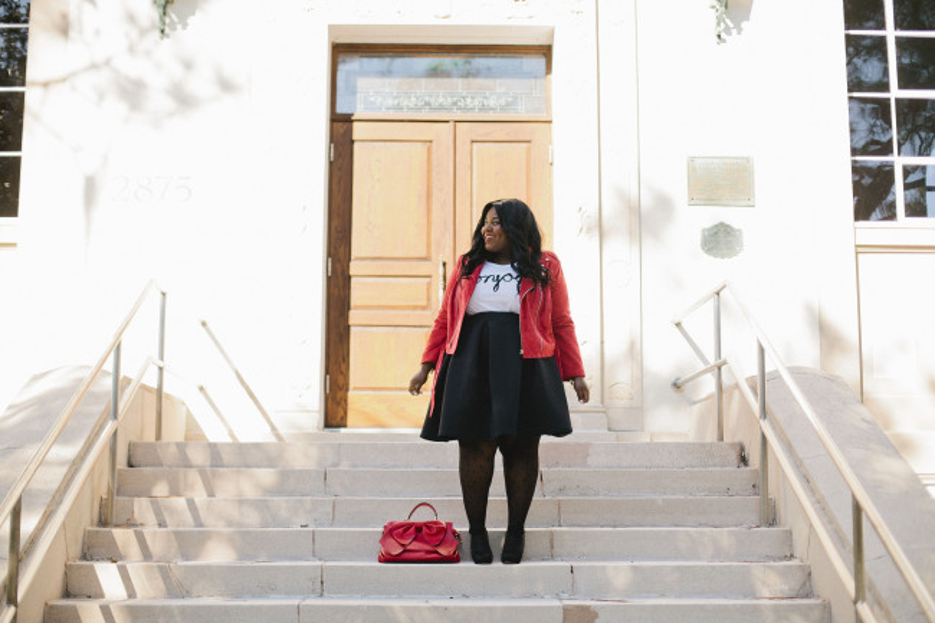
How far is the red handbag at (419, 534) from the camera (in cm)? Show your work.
Edges: (378, 540), (461, 540)
Real size: about 34.3 cm
Size in the image = 461 - 378 = 83 px
Focal length: about 1000 px
Depth = focal length * real size / size in the image = 1000 * 34.3 / 83 = 413.3 cm
